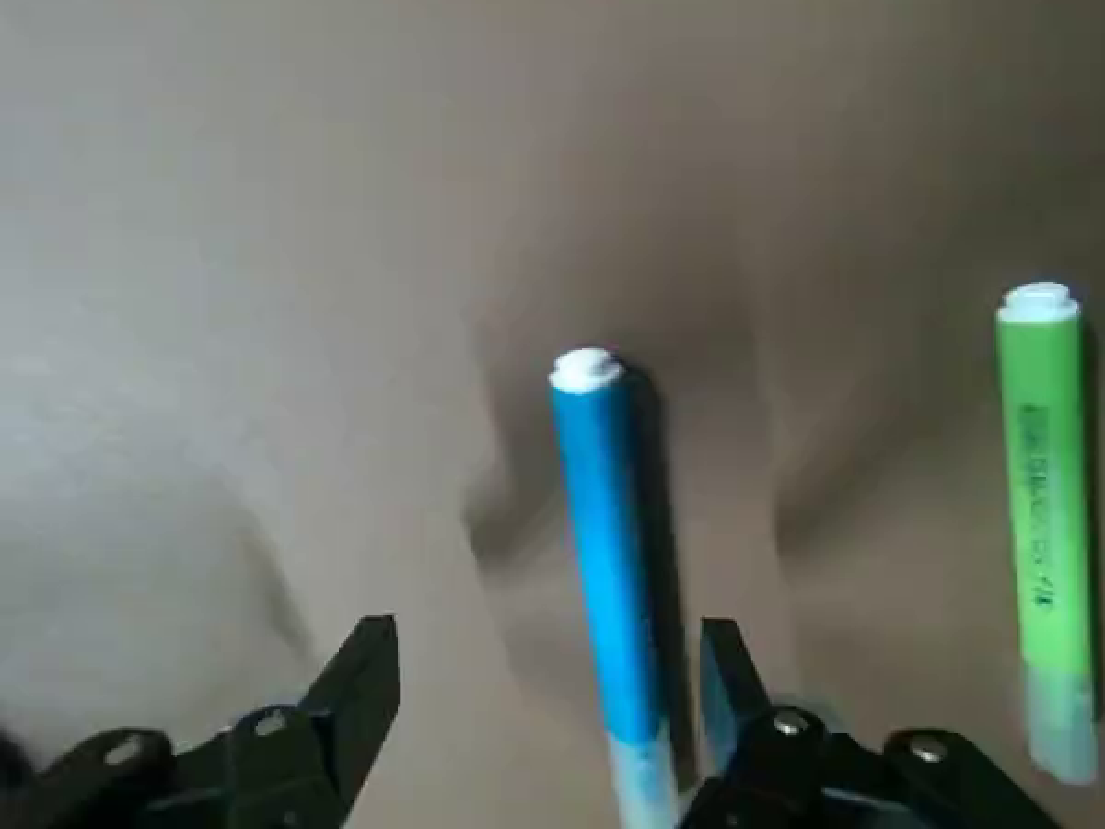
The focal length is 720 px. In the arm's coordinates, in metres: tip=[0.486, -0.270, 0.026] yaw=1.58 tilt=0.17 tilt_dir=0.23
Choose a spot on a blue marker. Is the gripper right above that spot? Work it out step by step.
Blue marker: pixel (610, 553)
Where the gripper would land: (553, 591)
Gap right in the image ≈ 0.014 m
Gap up in the image ≈ 0.015 m
Image right, in the arm's axes = (cos(yaw), sin(yaw)) = (cos(1.58), sin(1.58)) = (-0.009, 1.000)
Image up, in the arm's axes = (-sin(yaw), cos(yaw)) = (-1.000, -0.009)
Move = gap right * image right + gap up * image up = 0.014 * (-0.009, 1.000) + 0.015 * (-1.000, -0.009) = (-0.015, 0.014) m
Goal = tip + move = (0.486, -0.270) + (-0.015, 0.014) = (0.471, -0.256) m
Distance to move = sqrt((-0.015)^2 + 0.014^2) = 0.021 m
Lined up (within 0.02 m)? 0.021 >= 0.02, so no
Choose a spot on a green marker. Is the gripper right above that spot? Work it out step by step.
Green marker: pixel (1043, 518)
Where the gripper would land: (553, 591)
Gap right in the image ≈ 0.114 m
Gap up in the image ≈ 0.020 m
Image right, in the arm's axes = (cos(yaw), sin(yaw)) = (cos(1.58), sin(1.58)) = (-0.009, 1.000)
Image up, in the arm's axes = (-sin(yaw), cos(yaw)) = (-1.000, -0.009)
Move = gap right * image right + gap up * image up = 0.114 * (-0.009, 1.000) + 0.020 * (-1.000, -0.009) = (-0.021, 0.114) m
Goal = tip + move = (0.486, -0.270) + (-0.021, 0.114) = (0.465, -0.156) m
Distance to move = sqrt((-0.021)^2 + 0.114^2) = 0.116 m
Lined up (within 0.02 m)? 0.116 >= 0.02, so no
